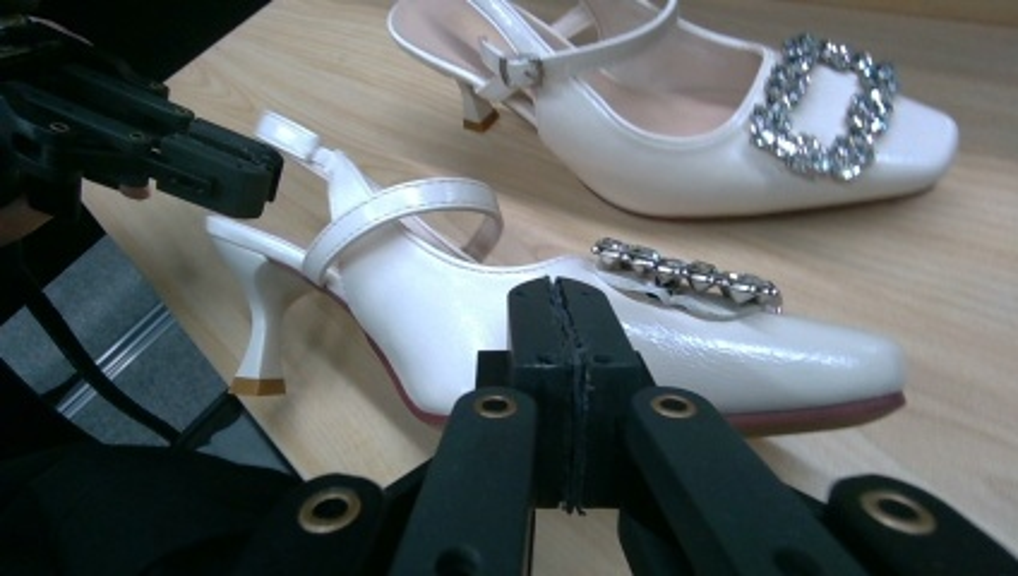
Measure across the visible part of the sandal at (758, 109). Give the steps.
True size ≈ 20.0 cm
Endpoints: (464, 109), (932, 109)
Apparent size = 932 − 464 = 468 px
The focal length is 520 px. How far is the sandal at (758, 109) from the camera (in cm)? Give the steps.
Distance from the camera = focal length × true size / apparent size = 520 × 20.0 / 468 = 22.2 cm
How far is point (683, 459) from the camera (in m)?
0.060
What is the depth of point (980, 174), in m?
0.191
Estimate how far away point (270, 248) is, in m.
0.192
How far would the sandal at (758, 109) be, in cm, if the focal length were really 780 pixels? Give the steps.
Distance from the camera = focal length × true size / apparent size = 780 × 20.0 / 468 = 33.3 cm
